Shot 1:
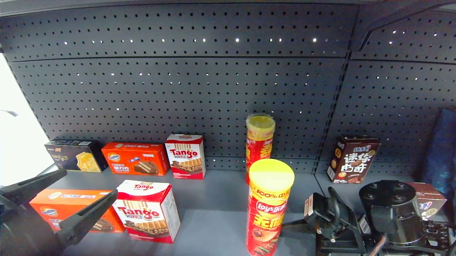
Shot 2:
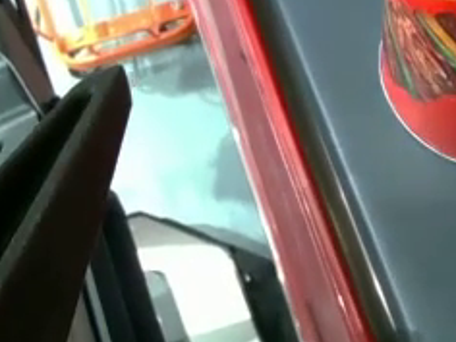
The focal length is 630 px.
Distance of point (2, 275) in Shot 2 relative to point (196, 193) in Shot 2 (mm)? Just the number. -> 1211
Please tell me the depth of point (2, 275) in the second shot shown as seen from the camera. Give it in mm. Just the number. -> 81
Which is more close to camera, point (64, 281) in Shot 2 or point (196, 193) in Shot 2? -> point (64, 281) in Shot 2
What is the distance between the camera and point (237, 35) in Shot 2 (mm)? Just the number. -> 209
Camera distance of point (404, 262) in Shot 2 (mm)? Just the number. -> 178
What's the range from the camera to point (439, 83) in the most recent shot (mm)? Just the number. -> 134
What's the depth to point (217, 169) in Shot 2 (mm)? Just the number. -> 1292
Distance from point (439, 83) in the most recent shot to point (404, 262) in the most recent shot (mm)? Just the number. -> 64
